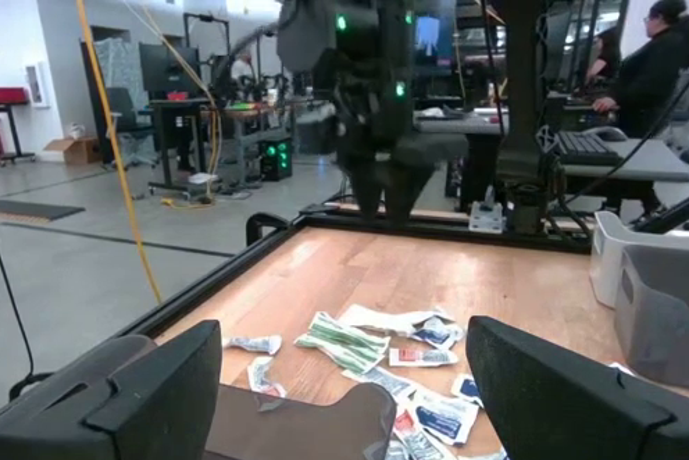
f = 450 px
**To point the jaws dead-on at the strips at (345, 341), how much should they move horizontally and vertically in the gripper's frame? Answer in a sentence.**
It's 1.3 inches right and 6.9 inches down in the gripper's frame.

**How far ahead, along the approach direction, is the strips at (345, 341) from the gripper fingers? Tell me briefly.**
Estimated 11.5 inches.

